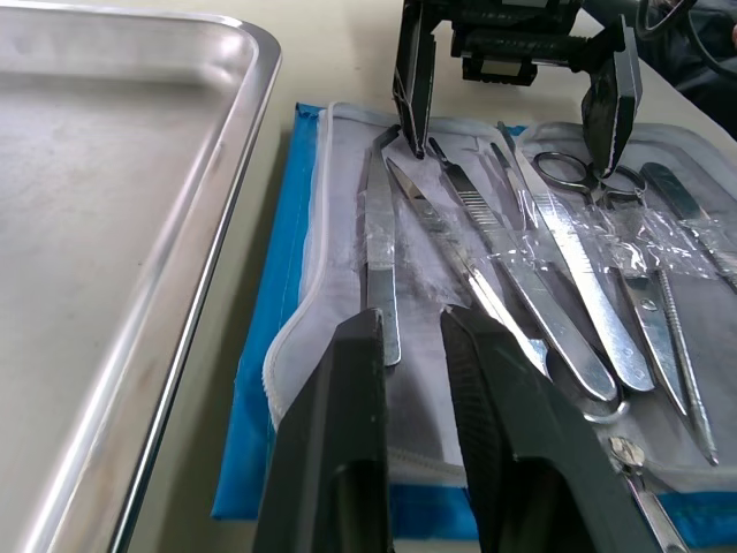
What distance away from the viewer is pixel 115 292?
13.8 cm

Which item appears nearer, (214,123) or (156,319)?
(156,319)

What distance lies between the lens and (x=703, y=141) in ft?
0.685

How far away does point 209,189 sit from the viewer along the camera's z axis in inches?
5.55

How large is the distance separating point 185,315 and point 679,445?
0.392ft

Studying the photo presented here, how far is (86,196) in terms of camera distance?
169 mm

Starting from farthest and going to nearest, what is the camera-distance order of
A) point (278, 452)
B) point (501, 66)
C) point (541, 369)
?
point (501, 66) > point (541, 369) > point (278, 452)

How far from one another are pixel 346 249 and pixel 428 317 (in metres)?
0.032

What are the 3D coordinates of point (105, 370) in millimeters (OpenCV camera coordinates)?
(-70, 25, 120)

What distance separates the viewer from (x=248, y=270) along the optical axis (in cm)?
14.3

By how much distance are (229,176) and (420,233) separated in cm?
6.4

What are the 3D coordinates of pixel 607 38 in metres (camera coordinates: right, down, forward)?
(0.103, -0.102, 0.193)

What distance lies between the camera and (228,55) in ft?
0.751

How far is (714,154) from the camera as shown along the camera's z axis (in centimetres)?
20.2

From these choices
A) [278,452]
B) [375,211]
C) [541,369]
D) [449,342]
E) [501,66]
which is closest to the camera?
[278,452]

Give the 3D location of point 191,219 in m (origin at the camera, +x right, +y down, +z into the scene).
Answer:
(-0.052, -0.016, 0.132)

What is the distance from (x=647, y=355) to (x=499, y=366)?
0.074 meters

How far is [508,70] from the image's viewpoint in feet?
0.744

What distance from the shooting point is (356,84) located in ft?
0.761

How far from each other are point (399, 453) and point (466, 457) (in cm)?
2.0

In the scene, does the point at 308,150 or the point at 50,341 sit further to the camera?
the point at 308,150
